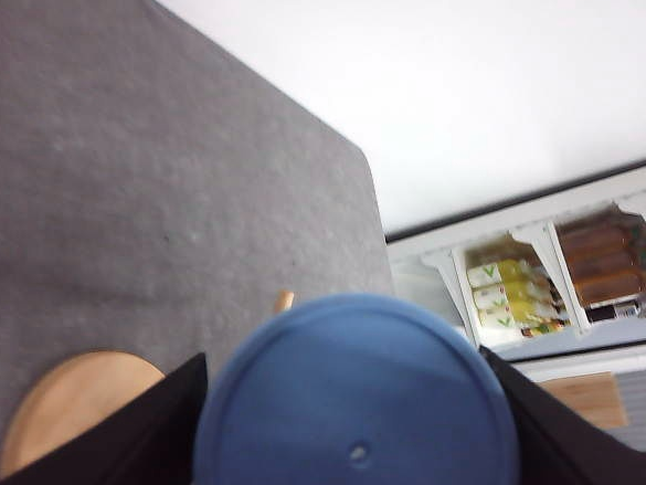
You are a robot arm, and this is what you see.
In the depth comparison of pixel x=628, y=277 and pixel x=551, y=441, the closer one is pixel x=551, y=441.
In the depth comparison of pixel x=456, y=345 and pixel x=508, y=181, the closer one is pixel x=456, y=345.
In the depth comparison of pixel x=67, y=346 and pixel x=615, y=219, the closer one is pixel x=67, y=346.
